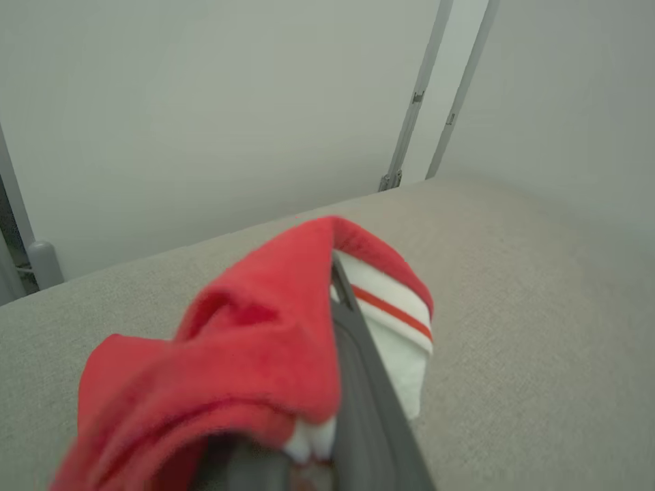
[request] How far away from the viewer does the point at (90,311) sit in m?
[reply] approx. 0.32 meters
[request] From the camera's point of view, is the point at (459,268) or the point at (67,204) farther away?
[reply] the point at (67,204)
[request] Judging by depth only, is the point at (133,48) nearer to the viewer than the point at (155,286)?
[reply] no
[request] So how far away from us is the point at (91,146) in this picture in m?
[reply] approx. 0.53 meters
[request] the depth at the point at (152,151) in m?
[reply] approx. 0.60 meters
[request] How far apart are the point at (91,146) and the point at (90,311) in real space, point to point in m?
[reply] approx. 0.35 meters
